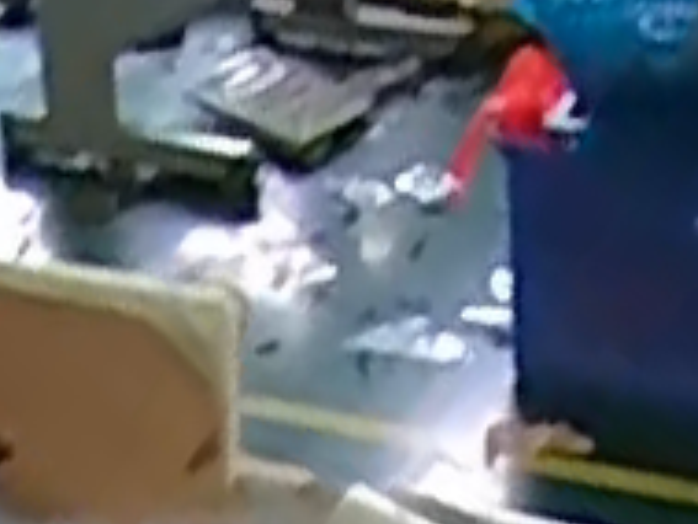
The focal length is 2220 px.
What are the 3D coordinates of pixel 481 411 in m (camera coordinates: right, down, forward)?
(0.153, 0.172, 2.551)

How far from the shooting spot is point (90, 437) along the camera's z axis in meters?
0.681

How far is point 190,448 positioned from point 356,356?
202.0 centimetres

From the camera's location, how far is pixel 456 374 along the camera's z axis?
8.474ft

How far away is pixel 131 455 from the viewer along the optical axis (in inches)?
26.58

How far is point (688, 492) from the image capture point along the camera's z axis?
2354 millimetres

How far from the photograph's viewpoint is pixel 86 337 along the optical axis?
66.2cm

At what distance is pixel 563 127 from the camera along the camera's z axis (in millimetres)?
2354

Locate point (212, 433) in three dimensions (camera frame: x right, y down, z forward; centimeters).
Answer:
(-4.0, 5.1, 65.5)

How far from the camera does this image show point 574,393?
2.355 metres

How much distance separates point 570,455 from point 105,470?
176.3cm

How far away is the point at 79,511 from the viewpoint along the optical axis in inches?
27.43

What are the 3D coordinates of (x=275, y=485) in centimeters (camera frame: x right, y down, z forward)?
(-2.2, 6.8, 67.5)

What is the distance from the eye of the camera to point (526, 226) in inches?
97.18
